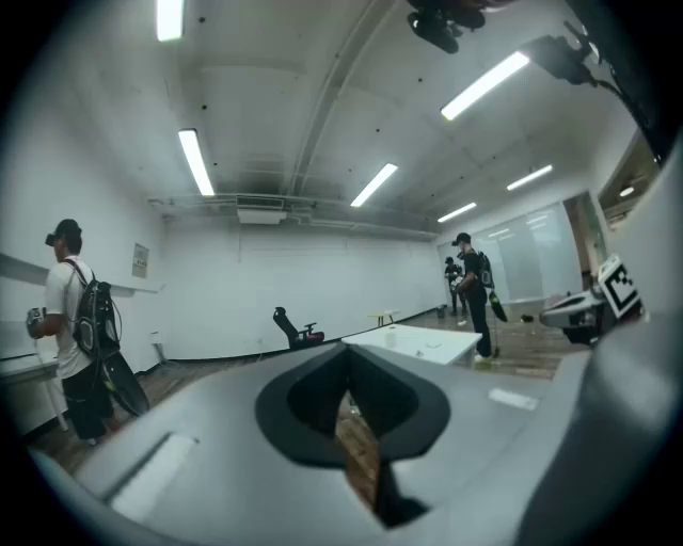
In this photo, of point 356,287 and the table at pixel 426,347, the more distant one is point 356,287.
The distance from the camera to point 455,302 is 3.8 m.
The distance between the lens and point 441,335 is 0.9 m.
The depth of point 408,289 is 4.5 m.
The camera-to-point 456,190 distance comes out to 3.5 m.
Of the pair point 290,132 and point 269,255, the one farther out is point 269,255.
